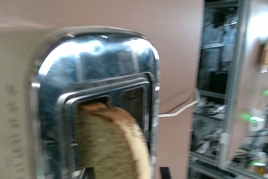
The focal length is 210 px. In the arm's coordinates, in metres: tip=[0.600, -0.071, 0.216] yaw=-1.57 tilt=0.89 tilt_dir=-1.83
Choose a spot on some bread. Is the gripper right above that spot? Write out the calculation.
Bread: at (112, 165)
Spot straight below the gripper: (118, 171)
Error right in the picture: about 0.001 m
Error up in the picture: about 0.003 m
Picture right, in the arm's axes = (cos(yaw), sin(yaw)) = (cos(-1.57), sin(-1.57)) = (0.001, -1.000)
Picture up, in the arm's axes = (-sin(yaw), cos(yaw)) = (1.000, 0.001)
Move = error right * picture right + error up * picture up = 0.001 * (0.001, -1.000) + 0.003 * (1.000, 0.001) = (0.003, -0.001) m
Goal = tip + move = (0.600, -0.071) + (0.003, -0.001) = (0.603, -0.072) m
Length of the move = sqrt(0.003^2 + (-0.001)^2) = 0.003 m
Lined up (within 0.02 m)? 0.003 < 0.02, so yes
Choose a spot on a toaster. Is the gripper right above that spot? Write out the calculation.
Toaster: at (96, 72)
Spot straight below the gripper: (118, 171)
Error right in the picture: about 0.007 m (measured in the arm's xy plane; from this camera angle, the point appears left of the landing spot)
Error up in the picture: about 0.077 m
Picture right, in the arm's axes = (cos(yaw), sin(yaw)) = (cos(-1.57), sin(-1.57)) = (0.001, -1.000)
Picture up, in the arm's axes = (-sin(yaw), cos(yaw)) = (1.000, 0.001)
Move = error right * picture right + error up * picture up = 0.007 * (0.001, -1.000) + 0.077 * (1.000, 0.001) = (0.077, -0.007) m
Goal = tip + move = (0.600, -0.071) + (0.077, -0.007) = (0.677, -0.078) m
Length of the move = sqrt(0.077^2 + (-0.007)^2) = 0.077 m
Lined up (within 0.02 m)? 0.077 >= 0.02, so no
